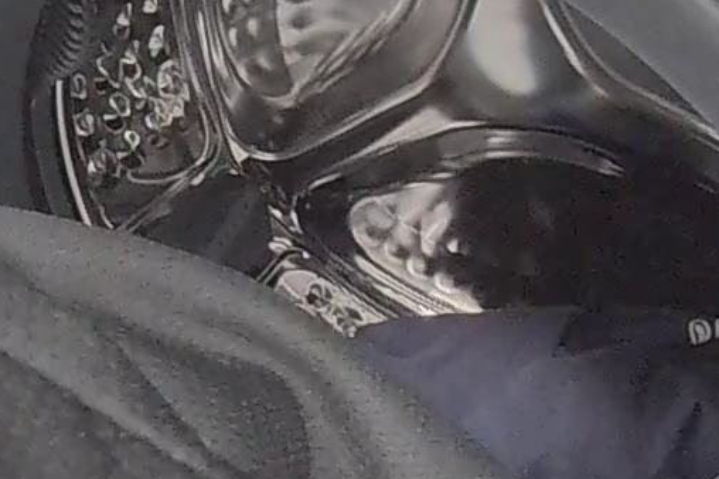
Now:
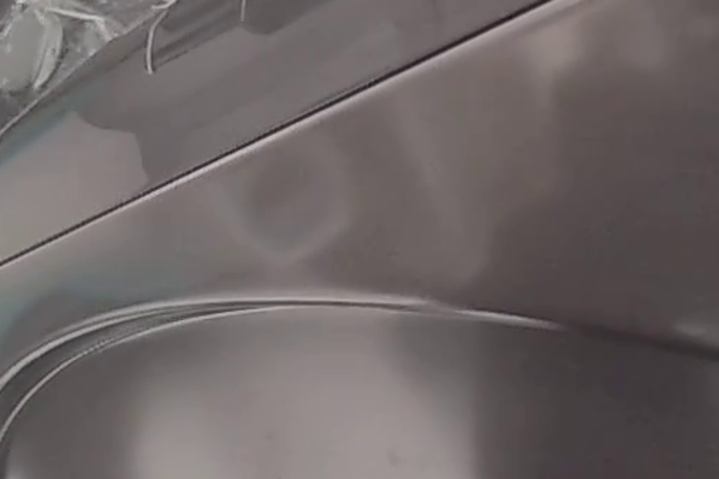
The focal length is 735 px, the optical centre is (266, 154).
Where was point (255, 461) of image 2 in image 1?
out of view
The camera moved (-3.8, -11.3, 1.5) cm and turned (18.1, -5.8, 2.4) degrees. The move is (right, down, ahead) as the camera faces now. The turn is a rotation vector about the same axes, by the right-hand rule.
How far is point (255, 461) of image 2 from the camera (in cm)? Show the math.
In image 1: out of view, so can't triangulate
Depth ≈ 14.9 cm
